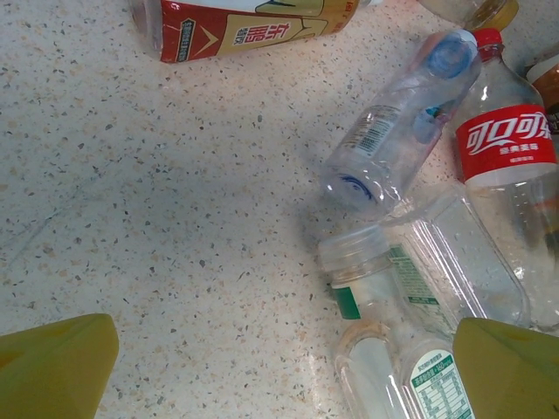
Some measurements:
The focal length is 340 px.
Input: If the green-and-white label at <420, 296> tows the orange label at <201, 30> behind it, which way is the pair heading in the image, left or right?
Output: right
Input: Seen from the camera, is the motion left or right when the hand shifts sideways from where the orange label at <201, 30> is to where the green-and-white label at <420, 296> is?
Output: right
